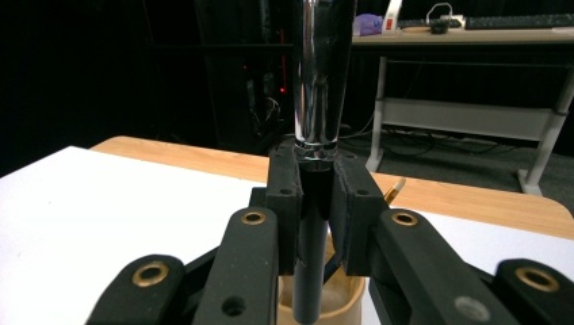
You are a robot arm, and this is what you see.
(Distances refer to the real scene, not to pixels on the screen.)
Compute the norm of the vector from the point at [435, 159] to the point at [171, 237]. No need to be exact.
174 centimetres.

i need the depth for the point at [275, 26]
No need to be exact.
187 centimetres.

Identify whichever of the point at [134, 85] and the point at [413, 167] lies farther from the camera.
The point at [413, 167].

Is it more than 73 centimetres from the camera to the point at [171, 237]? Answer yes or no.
No.

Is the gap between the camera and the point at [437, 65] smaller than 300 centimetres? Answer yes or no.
Yes.

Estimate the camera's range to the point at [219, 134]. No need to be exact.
152 centimetres.

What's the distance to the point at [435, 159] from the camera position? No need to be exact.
174 centimetres.

